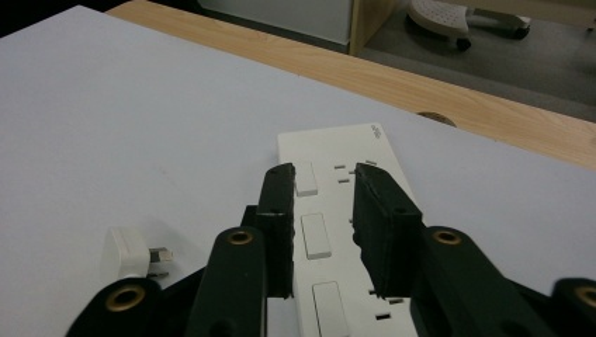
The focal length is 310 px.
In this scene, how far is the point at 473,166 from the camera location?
24.6 cm

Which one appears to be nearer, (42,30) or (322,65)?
(322,65)

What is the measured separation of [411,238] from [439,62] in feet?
5.22

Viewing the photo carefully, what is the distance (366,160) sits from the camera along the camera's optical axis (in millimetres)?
220

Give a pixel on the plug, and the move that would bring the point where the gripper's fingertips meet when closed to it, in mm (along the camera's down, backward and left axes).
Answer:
[132,253], offset (41, -56, 100)

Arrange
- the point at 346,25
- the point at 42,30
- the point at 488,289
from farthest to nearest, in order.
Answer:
the point at 346,25
the point at 42,30
the point at 488,289

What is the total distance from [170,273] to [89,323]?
15.9 centimetres

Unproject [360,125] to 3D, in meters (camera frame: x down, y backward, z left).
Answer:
(-0.034, -0.244, -0.050)

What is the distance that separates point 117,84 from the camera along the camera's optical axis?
33.5cm

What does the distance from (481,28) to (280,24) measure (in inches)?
42.61

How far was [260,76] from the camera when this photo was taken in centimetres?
33.5

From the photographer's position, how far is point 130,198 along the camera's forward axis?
236 mm

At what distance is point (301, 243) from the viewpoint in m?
0.18

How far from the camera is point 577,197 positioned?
0.22 metres

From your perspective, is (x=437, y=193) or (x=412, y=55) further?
(x=412, y=55)

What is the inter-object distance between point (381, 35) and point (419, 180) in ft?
5.20

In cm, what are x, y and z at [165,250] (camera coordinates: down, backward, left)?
(5.2, -19.2, 8.3)

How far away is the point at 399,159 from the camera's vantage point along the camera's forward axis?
253 mm
